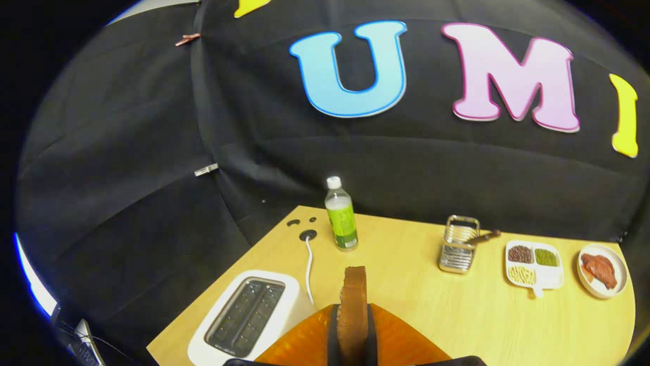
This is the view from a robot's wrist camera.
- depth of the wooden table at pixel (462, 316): 30.0 cm
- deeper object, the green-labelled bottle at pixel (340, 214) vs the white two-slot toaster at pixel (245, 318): the green-labelled bottle
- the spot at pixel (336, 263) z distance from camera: 52.6 cm
